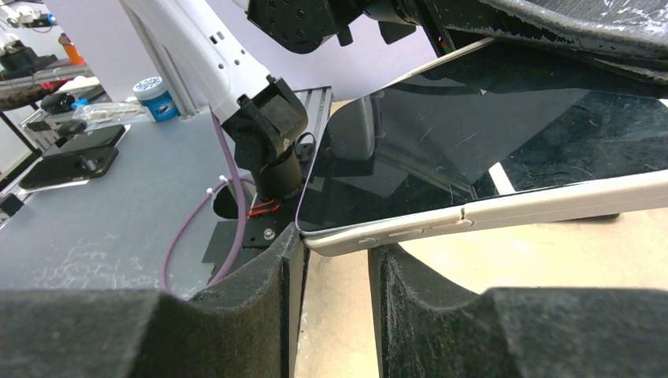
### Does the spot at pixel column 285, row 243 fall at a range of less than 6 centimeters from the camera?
No

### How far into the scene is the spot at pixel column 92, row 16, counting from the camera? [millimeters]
750 millimeters

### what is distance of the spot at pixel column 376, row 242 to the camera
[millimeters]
106 millimeters

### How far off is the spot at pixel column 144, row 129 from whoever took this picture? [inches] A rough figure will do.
27 inches

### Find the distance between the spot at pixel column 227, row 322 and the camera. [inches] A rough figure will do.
2 inches

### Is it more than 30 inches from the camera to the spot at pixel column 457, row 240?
No

